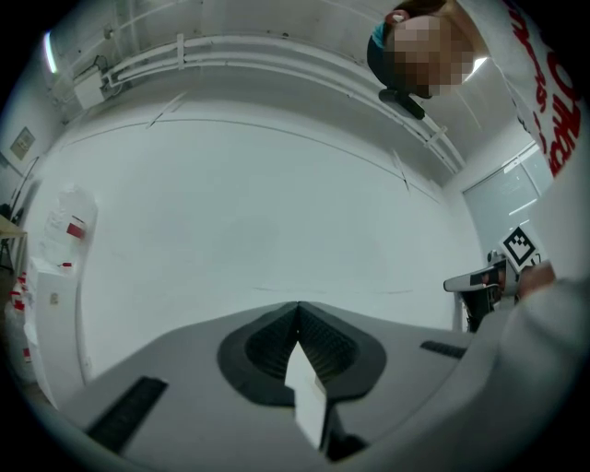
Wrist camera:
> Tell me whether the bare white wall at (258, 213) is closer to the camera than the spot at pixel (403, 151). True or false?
True
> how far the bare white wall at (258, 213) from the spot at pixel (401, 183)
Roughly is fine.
I'd say 1.33 meters.
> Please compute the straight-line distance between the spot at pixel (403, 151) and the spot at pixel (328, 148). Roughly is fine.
It comes to 1.54 meters.
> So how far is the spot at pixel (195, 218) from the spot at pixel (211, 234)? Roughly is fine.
About 0.11 meters.
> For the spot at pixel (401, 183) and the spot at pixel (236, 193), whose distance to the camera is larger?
The spot at pixel (401, 183) sits farther back.
